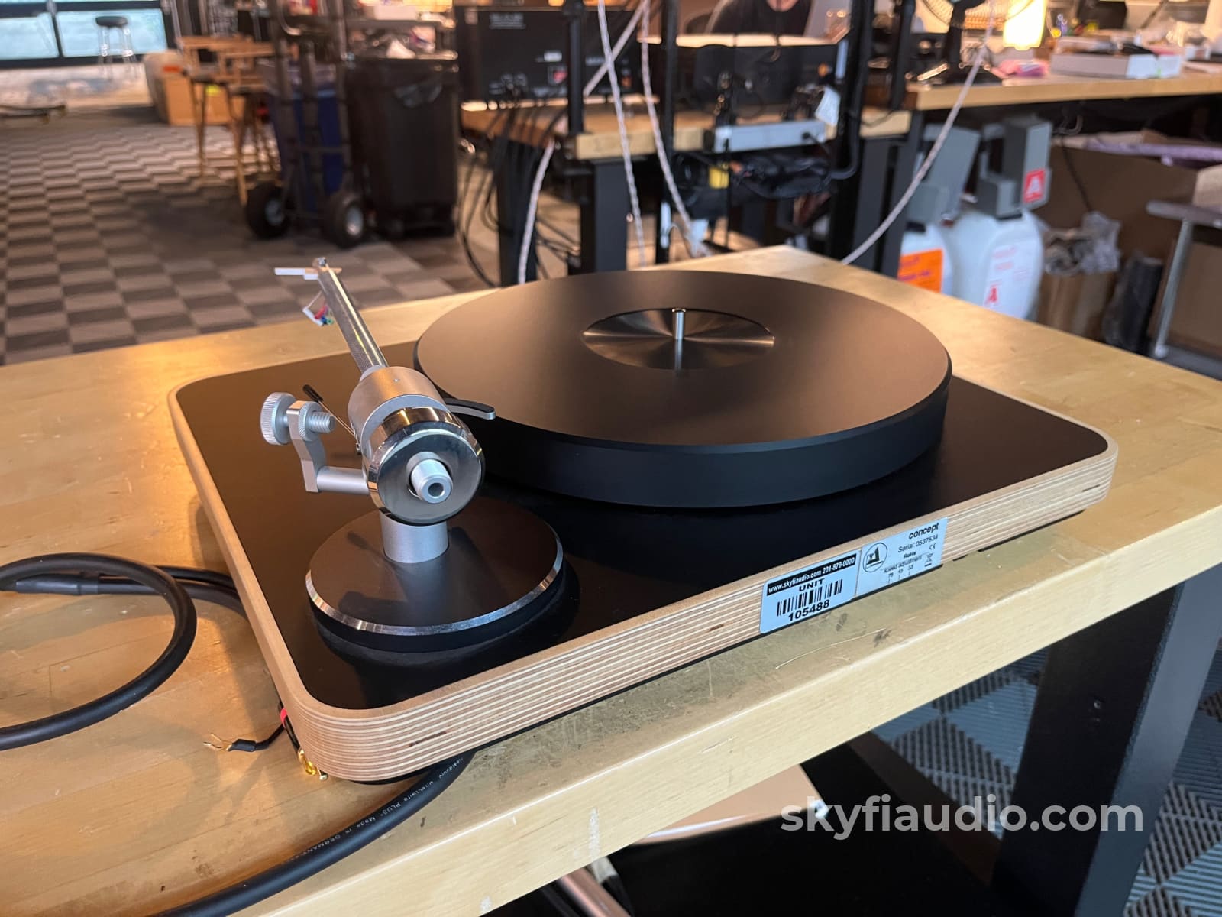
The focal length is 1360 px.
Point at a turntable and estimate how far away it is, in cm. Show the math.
Pixel: (596, 495)
Edges: (229, 554), (1101, 437)
Apparent size = √((1101 − 229)² + (554 − 437)²) = 880 px
True size ≈ 42.0 cm
Depth = focal length × true size ÷ apparent size = 1360 × 42.0 ÷ 880 = 64.9 cm
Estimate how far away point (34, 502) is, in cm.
73.6
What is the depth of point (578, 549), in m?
0.64
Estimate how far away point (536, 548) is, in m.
0.62
